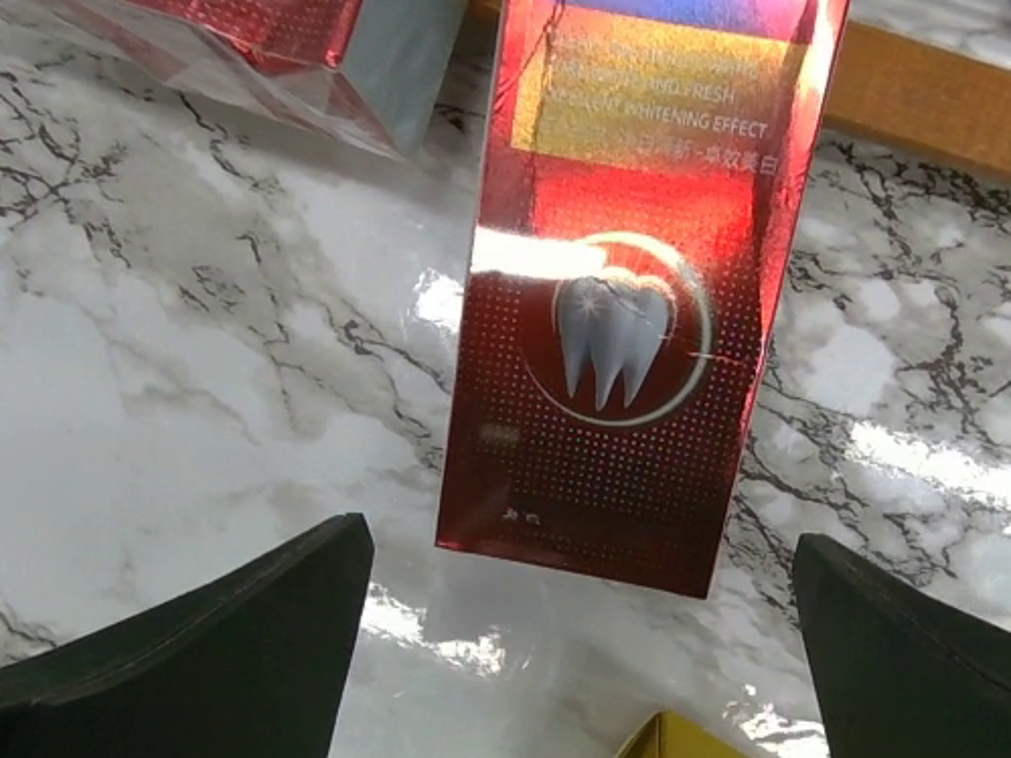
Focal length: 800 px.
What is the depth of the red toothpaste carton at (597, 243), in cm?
13.8
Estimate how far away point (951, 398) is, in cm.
19.1
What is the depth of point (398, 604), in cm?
19.6
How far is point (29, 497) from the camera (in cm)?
19.6
